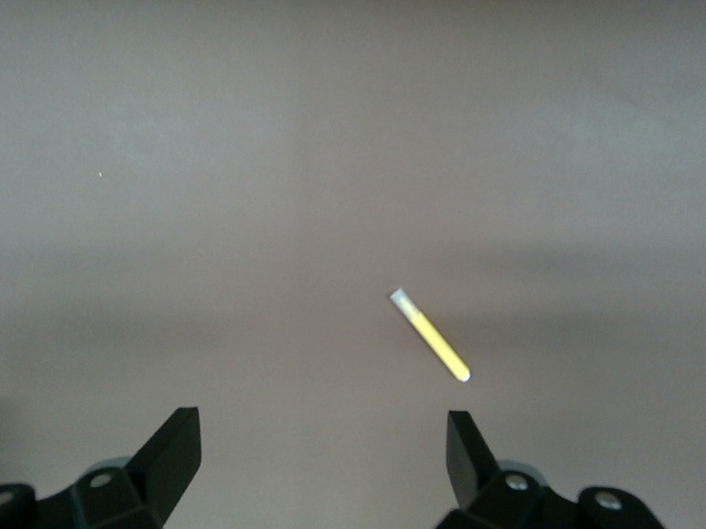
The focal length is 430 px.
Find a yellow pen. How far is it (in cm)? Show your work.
Location: (420, 322)
Edge pixels: (395, 292), (467, 379)
Span in the image = √((467 - 395)² + (379 - 292)²) = 113 px
Real span ≈ 13.5 cm
Depth = focal length × real span / span in the image = 430 × 13.5 / 113 = 51.4 cm
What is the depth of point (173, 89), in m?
0.447
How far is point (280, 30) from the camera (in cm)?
43.3
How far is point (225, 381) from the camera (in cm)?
50.9
